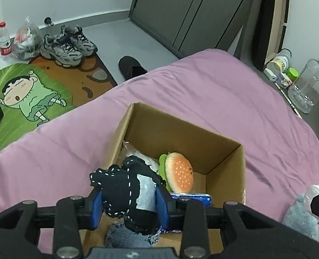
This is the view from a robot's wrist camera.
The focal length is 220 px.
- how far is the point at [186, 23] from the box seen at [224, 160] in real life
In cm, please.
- approx 115.3cm
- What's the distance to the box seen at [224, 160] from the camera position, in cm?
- Looks like 29.3cm.
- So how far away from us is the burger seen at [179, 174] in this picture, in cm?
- It's about 27.5cm away.
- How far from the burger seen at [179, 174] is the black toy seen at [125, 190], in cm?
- They're about 15.2cm apart.
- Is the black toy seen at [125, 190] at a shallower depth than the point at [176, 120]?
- Yes
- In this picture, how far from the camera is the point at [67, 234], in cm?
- Around 6.5cm.
